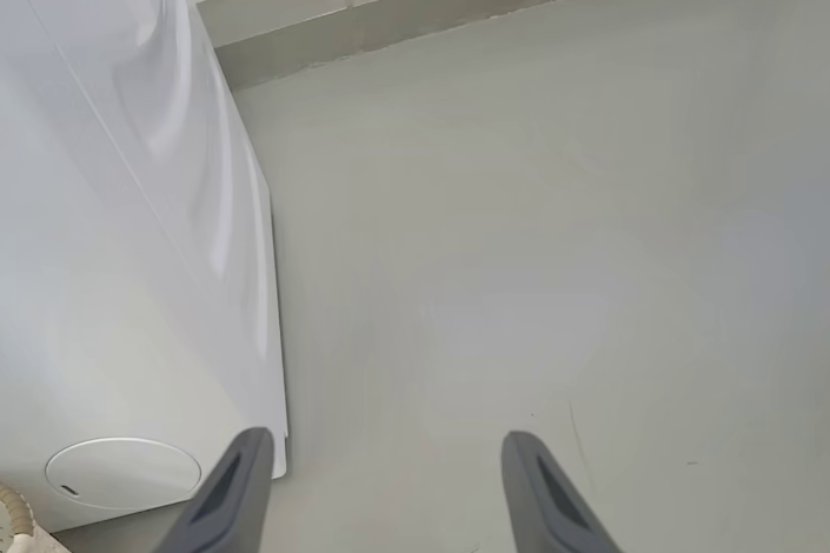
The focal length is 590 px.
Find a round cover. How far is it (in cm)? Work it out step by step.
Position in the image: (123, 472)
Endpoints: (53, 489), (193, 458)
Span in the image = √((193 - 53)² + (489 - 458)²) = 143 px
Physical span ≈ 10.5 cm
Distance = focal length × physical span / span in the image = 590 × 10.5 / 143 = 43.3 cm
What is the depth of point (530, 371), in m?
0.49
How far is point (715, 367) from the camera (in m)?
0.46
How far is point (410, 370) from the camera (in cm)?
52.1
